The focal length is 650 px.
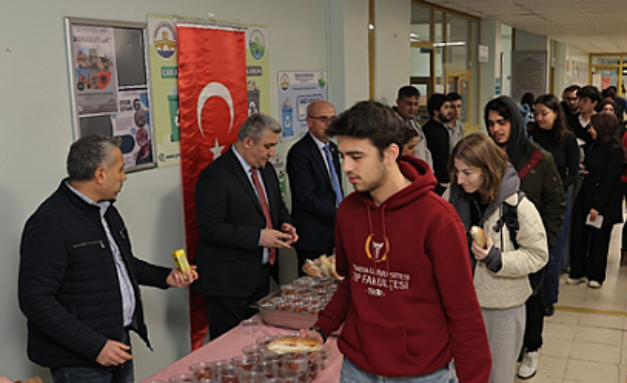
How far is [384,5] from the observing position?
6930 mm

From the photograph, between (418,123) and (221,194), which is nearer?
(221,194)

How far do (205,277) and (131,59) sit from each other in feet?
4.58

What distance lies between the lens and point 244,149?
391 centimetres

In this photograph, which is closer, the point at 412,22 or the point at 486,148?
the point at 486,148

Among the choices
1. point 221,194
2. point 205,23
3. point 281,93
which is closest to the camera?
point 221,194

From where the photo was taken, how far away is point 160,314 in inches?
175

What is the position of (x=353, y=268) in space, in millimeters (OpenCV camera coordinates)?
(144, 274, 2298)

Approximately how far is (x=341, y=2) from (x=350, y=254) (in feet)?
14.1

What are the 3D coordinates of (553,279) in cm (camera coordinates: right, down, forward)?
(207, 76, 542)

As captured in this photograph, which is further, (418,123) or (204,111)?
(418,123)

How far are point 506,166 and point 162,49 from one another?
2.35 meters

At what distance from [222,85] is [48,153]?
159 cm

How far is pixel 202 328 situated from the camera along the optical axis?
189 inches

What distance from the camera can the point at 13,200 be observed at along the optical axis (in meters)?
3.34

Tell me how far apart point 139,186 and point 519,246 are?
7.72 feet

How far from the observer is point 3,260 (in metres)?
3.30

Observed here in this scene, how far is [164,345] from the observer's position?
176 inches

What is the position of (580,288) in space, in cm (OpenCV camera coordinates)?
(271, 99, 638)

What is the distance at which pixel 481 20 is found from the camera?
10585mm

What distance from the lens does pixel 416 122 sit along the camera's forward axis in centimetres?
756

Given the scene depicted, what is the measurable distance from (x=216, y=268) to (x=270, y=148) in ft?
2.57

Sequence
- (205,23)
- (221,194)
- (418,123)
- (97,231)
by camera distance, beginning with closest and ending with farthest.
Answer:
(97,231) → (221,194) → (205,23) → (418,123)
